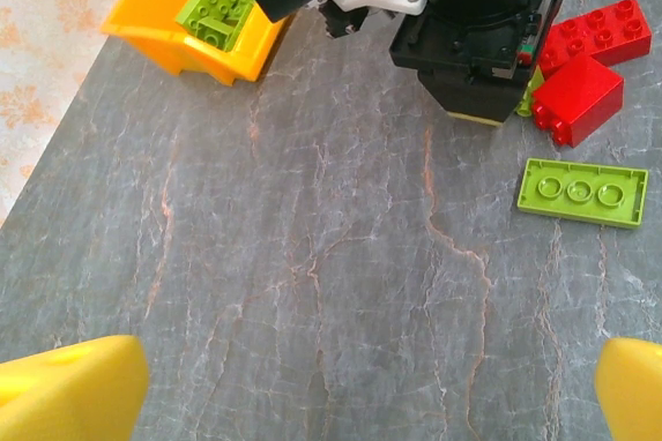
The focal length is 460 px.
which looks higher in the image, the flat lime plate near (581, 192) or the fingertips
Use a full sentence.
In the image, the flat lime plate near (581, 192) appears higher than the fingertips.
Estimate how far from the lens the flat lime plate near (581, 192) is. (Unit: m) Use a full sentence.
The range from the camera to the flat lime plate near (581, 192) is 0.259 metres.
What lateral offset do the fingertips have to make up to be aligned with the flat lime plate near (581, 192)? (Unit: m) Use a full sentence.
The off-center distance of the flat lime plate near (581, 192) from the gripper centerline is 0.121 metres to the right.
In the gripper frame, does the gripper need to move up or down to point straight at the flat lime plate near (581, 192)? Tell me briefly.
Shift down.
